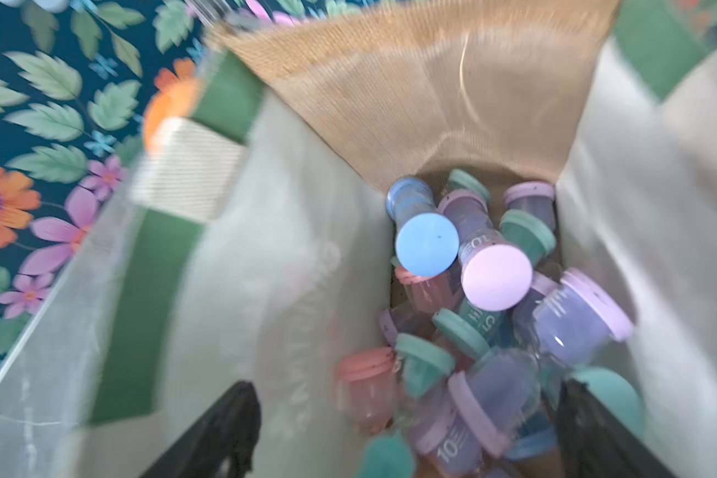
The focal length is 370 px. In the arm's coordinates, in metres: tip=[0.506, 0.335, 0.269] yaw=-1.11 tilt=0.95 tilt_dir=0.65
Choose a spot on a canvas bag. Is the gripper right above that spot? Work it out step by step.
Canvas bag: pixel (472, 79)
Spot straight below the gripper: (456, 395)
Error right in the picture ≈ 0.028 m
Error up in the picture ≈ 0.139 m
Picture right, in the arm's axes = (cos(yaw), sin(yaw)) = (cos(-1.11), sin(-1.11)) = (0.445, -0.896)
Picture up, in the arm's axes = (-sin(yaw), cos(yaw)) = (0.896, 0.445)
Move = error right * picture right + error up * picture up = 0.028 * (0.445, -0.896) + 0.139 * (0.896, 0.445) = (0.137, 0.037) m
Target = tip + move = (0.506, 0.335) + (0.137, 0.037) = (0.643, 0.372) m
Length of the move = sqrt(0.137^2 + 0.037^2) = 0.142 m
Lined up (within 0.02 m)? 0.142 >= 0.02, so no
